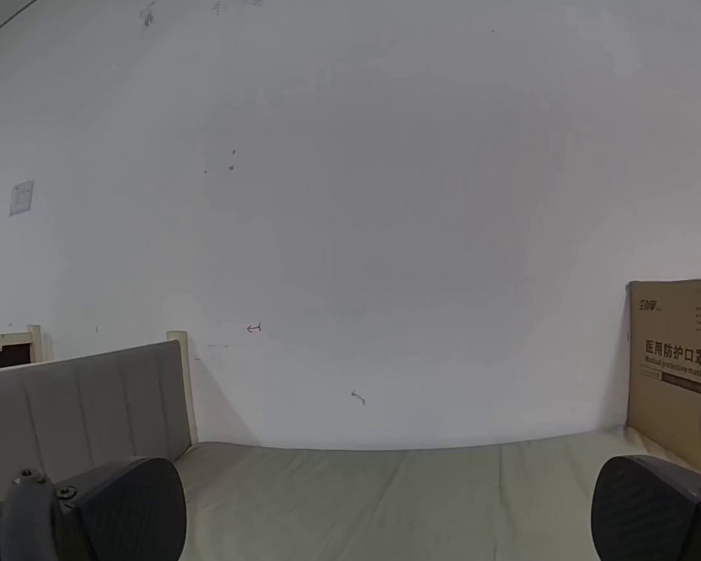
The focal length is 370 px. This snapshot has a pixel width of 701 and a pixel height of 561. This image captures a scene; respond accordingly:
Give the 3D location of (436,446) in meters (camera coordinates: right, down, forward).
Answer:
(0.265, 0.530, 1.076)

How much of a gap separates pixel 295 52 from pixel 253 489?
4.666 feet

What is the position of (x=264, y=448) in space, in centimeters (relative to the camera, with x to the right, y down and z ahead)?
(-29.0, 54.9, 112.1)

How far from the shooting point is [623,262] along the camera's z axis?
1.004 m

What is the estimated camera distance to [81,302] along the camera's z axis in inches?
50.95

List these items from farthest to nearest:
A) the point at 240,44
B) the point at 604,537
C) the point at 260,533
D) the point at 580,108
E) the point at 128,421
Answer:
the point at 240,44 > the point at 580,108 > the point at 128,421 > the point at 260,533 > the point at 604,537

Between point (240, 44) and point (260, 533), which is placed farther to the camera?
point (240, 44)

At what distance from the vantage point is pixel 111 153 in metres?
1.308

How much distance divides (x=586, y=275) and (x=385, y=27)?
1.133 metres

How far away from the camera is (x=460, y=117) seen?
1104 millimetres

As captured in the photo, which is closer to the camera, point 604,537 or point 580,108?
point 604,537

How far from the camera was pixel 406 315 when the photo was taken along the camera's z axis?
1.109 metres

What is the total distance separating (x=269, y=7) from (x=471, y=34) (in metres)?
0.819

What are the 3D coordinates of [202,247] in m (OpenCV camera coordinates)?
(-0.511, -0.111, 1.218)

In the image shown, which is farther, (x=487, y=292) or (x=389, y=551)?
(x=487, y=292)

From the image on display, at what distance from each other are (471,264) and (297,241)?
1.802ft

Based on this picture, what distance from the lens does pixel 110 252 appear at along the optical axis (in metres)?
1.281

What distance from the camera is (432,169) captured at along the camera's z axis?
1.112 m

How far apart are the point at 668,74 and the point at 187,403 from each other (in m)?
2.258

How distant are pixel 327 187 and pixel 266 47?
0.653m

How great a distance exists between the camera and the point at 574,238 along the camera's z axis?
3.398ft

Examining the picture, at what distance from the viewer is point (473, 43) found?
1.104m

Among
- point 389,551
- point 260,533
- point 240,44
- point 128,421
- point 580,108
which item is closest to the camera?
point 389,551
